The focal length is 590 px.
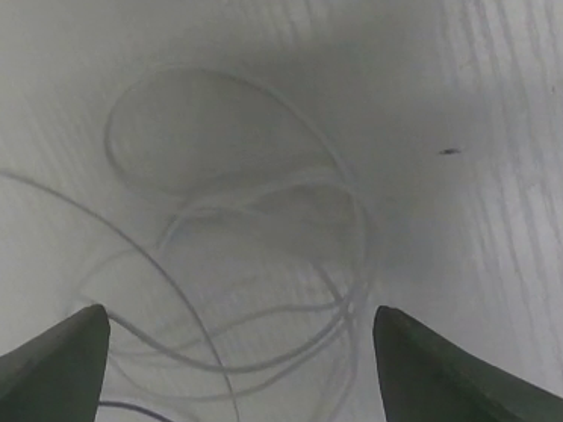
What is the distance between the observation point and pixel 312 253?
0.174m

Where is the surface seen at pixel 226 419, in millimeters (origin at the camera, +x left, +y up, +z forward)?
(19, -72, 199)

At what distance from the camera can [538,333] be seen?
17.1 centimetres

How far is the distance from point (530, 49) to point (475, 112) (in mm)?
19

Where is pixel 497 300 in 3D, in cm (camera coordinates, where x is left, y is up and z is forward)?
(-6.1, -2.5, 17.0)

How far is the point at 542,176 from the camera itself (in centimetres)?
15.7

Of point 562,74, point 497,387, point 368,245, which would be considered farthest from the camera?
point 368,245

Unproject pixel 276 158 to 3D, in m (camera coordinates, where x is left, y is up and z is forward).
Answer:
(0.002, 0.015, 0.166)

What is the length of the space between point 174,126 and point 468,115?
79mm

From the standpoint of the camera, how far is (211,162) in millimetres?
170

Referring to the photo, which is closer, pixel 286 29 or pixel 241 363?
pixel 286 29

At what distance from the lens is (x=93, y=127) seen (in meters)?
0.172

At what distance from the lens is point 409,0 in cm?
14.9

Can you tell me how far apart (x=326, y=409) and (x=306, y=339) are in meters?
0.027

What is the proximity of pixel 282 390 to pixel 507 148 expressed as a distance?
0.330 ft

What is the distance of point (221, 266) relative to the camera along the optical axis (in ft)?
0.590

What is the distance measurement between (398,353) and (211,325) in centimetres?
7.7

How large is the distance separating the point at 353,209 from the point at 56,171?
0.296 feet

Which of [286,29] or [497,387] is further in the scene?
[286,29]

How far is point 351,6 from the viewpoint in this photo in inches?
5.95

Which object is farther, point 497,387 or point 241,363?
point 241,363

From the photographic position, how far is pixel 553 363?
0.568 ft

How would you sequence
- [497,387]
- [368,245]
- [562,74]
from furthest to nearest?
[368,245], [562,74], [497,387]
